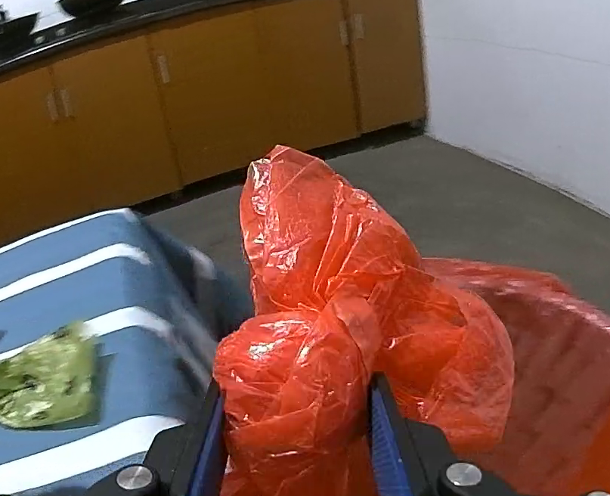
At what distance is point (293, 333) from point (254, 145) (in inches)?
71.51

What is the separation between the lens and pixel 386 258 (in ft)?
0.45

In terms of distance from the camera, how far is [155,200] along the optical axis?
6.079 feet

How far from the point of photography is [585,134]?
51.48 inches

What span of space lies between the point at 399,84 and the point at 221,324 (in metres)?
1.60

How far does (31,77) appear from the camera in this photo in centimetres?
139.9

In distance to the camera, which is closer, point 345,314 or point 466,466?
point 466,466

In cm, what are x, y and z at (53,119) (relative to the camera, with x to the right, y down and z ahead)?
(-92.0, -48.5, 149.6)

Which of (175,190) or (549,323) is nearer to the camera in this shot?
(549,323)

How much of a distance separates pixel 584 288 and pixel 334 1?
4.643 ft

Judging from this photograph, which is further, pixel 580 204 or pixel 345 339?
pixel 580 204

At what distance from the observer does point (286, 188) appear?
15.3cm

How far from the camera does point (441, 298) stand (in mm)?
129

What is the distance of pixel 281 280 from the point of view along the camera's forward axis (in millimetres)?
136

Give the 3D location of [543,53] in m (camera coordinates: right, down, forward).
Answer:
(0.807, -0.673, 1.347)

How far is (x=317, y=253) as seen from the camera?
0.14 meters

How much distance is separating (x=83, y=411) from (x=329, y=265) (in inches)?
8.83
